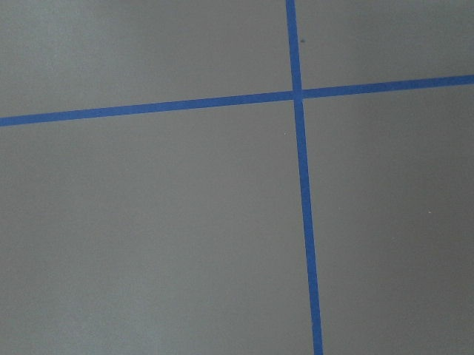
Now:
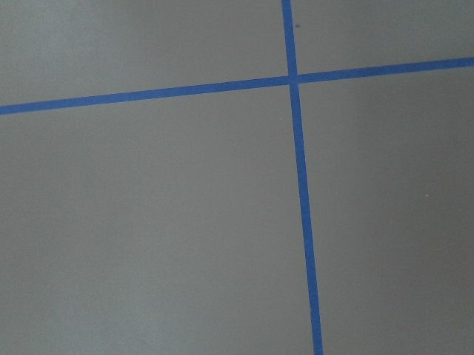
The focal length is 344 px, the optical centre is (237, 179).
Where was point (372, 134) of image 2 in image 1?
[376, 150]
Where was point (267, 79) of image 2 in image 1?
[272, 94]
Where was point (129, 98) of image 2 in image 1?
[134, 111]
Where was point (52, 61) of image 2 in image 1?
[56, 72]
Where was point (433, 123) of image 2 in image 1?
[435, 140]
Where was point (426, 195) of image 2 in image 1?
[428, 210]
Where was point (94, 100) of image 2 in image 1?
[98, 113]
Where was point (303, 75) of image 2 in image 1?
[307, 91]
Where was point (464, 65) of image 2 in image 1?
[466, 82]
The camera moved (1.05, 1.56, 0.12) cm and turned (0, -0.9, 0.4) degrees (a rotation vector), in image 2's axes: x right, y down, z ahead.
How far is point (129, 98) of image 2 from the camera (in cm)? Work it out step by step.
Same point in image 1: (134, 111)
Lens distortion: small
With the camera's turn undone = (134, 111) rotated by (0, 0.9, -0.4) degrees = (139, 112)
Disparity in y = 112 - 98 = 14 px
Pixels from centre = 112 - 179 = -67 px
Depth = (focal length * move down - pixels from centre * move ahead) / disparity = (344 * 1.56 - (-67) * 0.12) / 14 = (536.64 - (-8.04)) / 14 = 544.68 / 14 = 38.9 cm
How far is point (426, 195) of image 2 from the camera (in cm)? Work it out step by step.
Same point in image 1: (428, 210)
Lens distortion: small
With the camera's turn undone = (428, 210) rotated by (0, 0.9, -0.4) degrees = (435, 209)
Disparity in y = 209 - 195 = 14 px
Pixels from centre = 209 - 179 = 30 px
Depth = (focal length * move down - pixels from centre * move ahead) / disparity = (344 * 1.56 - 30 * 0.12) / 14 = (536.64 - 3.6) / 14 = 533.04 / 14 = 38.1 cm
